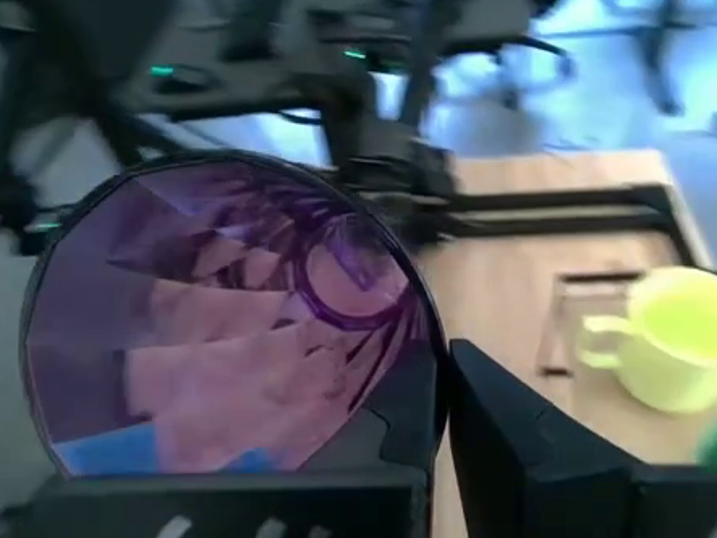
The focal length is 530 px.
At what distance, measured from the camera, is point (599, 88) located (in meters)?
2.42

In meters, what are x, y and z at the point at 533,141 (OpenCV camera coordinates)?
(0.757, -0.549, 2.214)

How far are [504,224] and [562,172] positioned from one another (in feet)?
0.50

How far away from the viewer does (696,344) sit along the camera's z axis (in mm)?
391

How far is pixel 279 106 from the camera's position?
39.66 inches

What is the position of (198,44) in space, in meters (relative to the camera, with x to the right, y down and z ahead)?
(-0.343, -0.483, 1.155)

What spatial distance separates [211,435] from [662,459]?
38.5cm

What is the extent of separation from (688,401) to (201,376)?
398 millimetres

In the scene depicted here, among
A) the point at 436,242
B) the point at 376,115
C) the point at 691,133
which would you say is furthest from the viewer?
the point at 691,133

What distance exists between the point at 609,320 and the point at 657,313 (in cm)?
5.8

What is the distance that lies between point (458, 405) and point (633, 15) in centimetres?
346.1

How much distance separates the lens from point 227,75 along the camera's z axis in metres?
1.06

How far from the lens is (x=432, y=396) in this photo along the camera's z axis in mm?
77

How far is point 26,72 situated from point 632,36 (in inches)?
113.61

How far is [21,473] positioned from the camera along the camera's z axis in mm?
1521

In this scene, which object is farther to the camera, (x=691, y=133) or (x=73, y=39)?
(x=691, y=133)

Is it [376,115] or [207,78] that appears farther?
[207,78]

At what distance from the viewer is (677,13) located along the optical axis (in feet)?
9.09

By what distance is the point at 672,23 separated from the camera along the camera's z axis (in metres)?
2.72

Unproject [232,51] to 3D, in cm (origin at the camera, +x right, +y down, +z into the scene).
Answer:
(-25.6, -44.5, 109.2)

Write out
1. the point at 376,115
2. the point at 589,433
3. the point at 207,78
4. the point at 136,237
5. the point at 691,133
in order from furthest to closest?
the point at 691,133
the point at 207,78
the point at 376,115
the point at 136,237
the point at 589,433

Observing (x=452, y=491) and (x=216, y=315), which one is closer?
(x=216, y=315)

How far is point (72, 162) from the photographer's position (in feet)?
8.52
